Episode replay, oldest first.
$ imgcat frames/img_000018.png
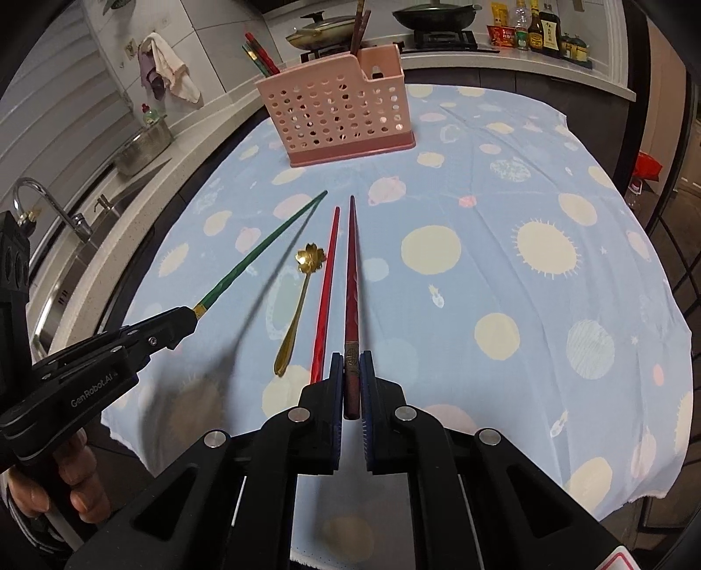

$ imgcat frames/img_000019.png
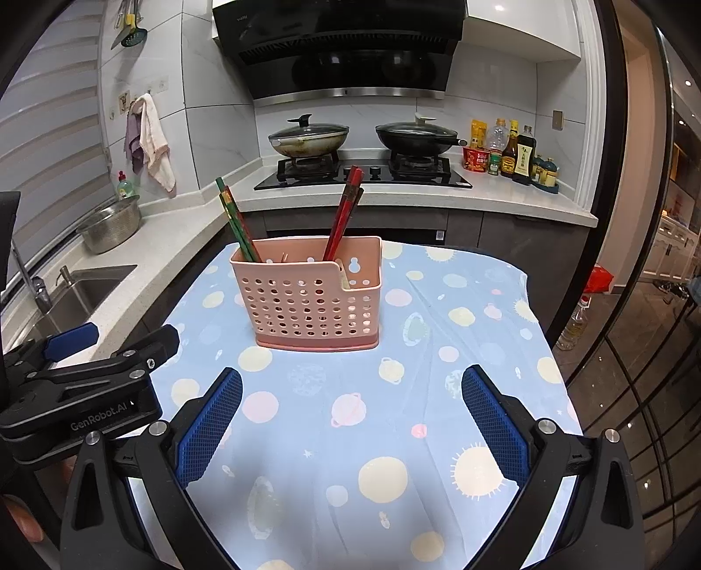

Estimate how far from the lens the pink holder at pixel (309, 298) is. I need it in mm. 327mm
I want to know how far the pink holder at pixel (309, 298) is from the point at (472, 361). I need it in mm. 241mm
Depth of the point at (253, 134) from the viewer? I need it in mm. 1119mm
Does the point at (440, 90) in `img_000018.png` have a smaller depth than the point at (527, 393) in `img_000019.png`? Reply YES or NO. NO
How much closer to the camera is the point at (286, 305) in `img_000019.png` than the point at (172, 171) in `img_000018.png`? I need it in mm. 78mm
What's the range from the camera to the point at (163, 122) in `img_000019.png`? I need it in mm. 605mm
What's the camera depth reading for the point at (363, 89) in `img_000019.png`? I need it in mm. 954mm
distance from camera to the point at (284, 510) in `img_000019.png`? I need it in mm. 207mm
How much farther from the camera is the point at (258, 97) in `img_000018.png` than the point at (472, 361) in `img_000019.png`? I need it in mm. 294mm
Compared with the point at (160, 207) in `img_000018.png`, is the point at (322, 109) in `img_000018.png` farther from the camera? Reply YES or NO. NO
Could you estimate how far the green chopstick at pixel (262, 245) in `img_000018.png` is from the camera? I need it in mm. 251mm
